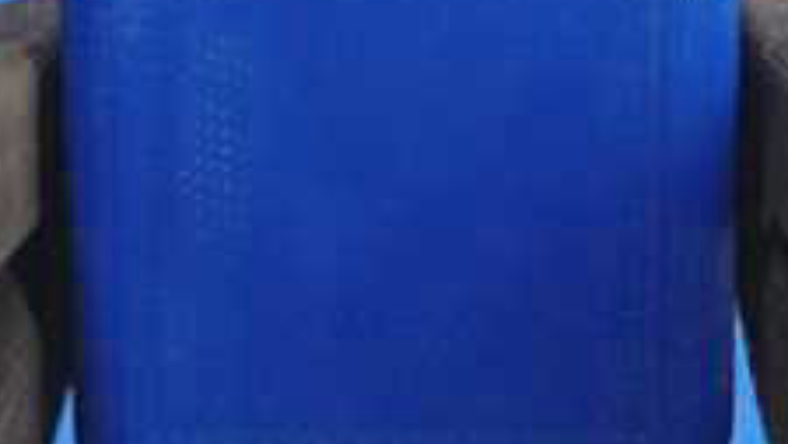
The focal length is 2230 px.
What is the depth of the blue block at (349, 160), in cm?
13.7
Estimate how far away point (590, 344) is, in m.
0.14
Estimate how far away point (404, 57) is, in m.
0.14
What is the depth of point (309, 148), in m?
0.14
